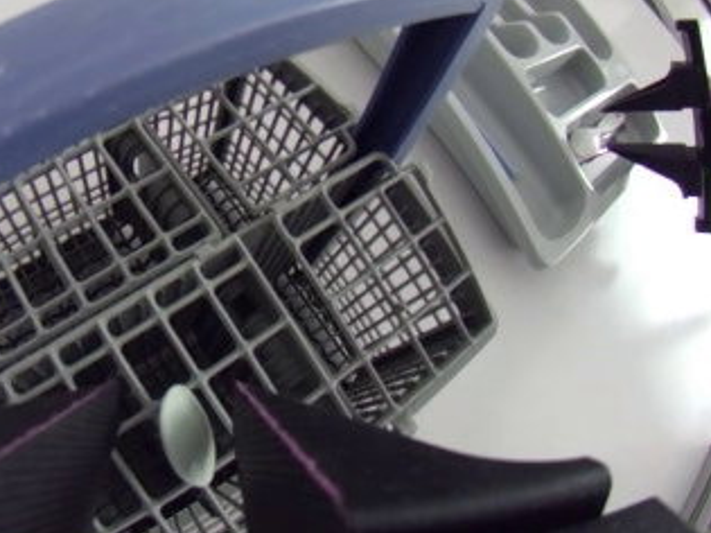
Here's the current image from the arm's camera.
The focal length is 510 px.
1. Estimate how far pixel <443, 107> lies from the blue handle @ <62, 98> in the physical scene. (Unit: centimeters)
Around 29.8 centimetres.
2. Estimate how far pixel <116, 267> lies from pixel <16, 367> in the physical scene. (Unit: centimeters)
Around 3.9 centimetres.
3. Estimate how far pixel <495, 233> lies from pixel <585, 229> in the physical scene. (Unit: centimeters)
Around 6.9 centimetres.
4. Estimate how far pixel <235, 285> lies from pixel <260, 53> in the physical scene. (Unit: centimeters)
Around 9.3 centimetres.
